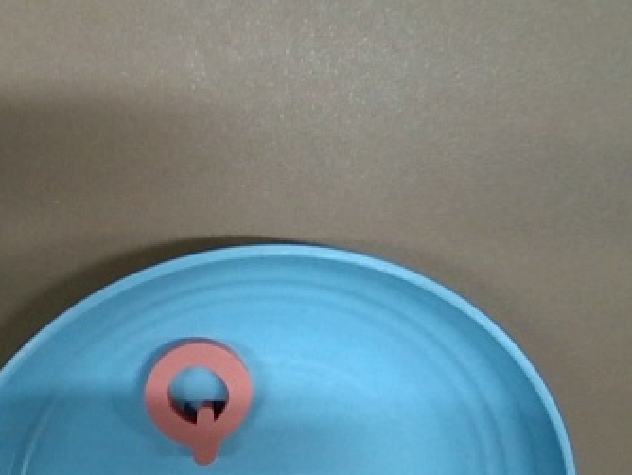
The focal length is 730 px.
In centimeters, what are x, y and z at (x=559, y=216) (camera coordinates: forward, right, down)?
(24.1, 7.5, -0.6)

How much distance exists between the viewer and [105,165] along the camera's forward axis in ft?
0.68

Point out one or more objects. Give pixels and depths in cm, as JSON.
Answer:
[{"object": "blue plate", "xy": [434, 413], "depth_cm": 23.7}]

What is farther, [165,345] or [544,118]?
[544,118]

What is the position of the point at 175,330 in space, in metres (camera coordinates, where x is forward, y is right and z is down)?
(0.214, -0.042, 0.028)

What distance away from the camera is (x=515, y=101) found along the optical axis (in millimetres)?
232

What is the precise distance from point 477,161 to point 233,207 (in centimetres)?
7.6

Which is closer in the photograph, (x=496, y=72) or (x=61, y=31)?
(x=61, y=31)

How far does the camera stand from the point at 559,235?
0.24 metres

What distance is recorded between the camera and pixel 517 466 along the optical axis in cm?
24.0

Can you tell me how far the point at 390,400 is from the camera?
0.23 metres

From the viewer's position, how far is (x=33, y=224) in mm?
207

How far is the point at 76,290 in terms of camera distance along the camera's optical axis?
0.21 metres

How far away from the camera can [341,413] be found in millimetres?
232

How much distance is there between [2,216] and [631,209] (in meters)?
0.19

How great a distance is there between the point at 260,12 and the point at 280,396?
11.4 centimetres

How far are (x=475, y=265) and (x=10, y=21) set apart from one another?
155mm

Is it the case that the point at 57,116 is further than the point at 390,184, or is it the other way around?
the point at 390,184
